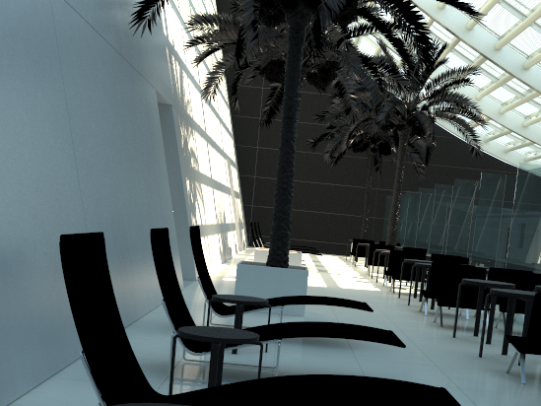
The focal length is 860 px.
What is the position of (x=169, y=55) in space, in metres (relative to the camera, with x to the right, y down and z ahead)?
(-1.93, -2.77, 17.11)

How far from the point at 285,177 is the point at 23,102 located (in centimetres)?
607

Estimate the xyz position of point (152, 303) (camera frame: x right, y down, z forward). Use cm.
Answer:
(-153, 129, 1109)

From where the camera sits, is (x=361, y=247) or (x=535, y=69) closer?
(x=535, y=69)

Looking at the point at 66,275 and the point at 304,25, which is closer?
the point at 66,275

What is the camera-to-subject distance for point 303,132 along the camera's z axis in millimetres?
37171

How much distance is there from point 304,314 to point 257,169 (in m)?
25.5

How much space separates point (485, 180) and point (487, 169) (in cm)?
2013

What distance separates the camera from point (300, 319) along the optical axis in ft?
37.7

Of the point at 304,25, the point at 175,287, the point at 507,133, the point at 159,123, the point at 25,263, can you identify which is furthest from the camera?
the point at 507,133

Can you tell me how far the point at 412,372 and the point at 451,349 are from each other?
82.2 inches

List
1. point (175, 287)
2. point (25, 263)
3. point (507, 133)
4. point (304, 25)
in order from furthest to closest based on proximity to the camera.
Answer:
1. point (507, 133)
2. point (304, 25)
3. point (175, 287)
4. point (25, 263)

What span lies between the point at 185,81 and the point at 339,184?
18.2 meters

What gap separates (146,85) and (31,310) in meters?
7.79

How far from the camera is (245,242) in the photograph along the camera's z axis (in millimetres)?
35509

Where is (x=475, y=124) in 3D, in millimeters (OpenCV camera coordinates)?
(8081, -3045, 34337)

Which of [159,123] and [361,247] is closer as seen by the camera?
[159,123]

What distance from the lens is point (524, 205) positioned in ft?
48.0

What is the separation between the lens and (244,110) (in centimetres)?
3726

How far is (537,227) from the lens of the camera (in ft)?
48.0

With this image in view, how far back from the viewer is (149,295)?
1097 cm

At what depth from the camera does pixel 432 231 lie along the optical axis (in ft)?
76.0

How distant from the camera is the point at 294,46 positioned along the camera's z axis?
41.1 ft
